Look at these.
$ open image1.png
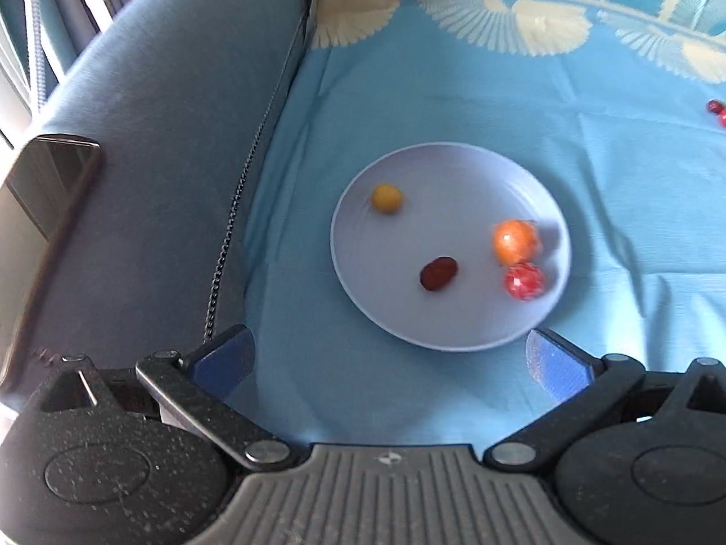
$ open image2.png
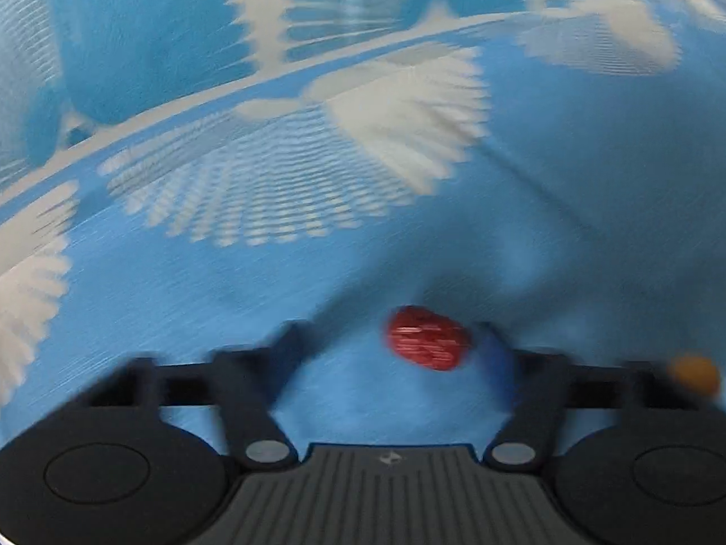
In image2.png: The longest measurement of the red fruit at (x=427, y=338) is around thirty-one millimetres.
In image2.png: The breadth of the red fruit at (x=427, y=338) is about twenty millimetres.
